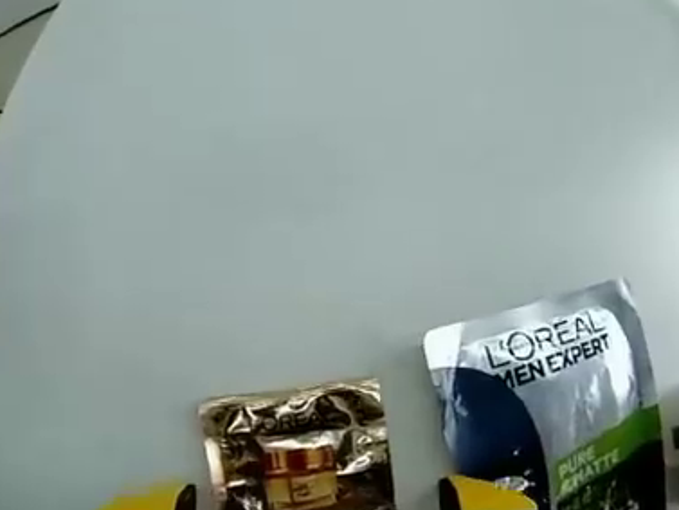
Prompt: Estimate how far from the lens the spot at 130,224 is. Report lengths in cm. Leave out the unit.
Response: 14.2

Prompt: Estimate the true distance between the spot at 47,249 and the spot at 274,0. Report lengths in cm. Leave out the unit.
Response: 20.3

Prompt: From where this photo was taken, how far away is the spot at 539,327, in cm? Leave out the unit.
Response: 13.7

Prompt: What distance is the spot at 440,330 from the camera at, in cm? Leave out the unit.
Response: 13.3

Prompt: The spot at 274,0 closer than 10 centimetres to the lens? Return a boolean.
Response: False

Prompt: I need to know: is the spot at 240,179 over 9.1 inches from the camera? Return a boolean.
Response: False

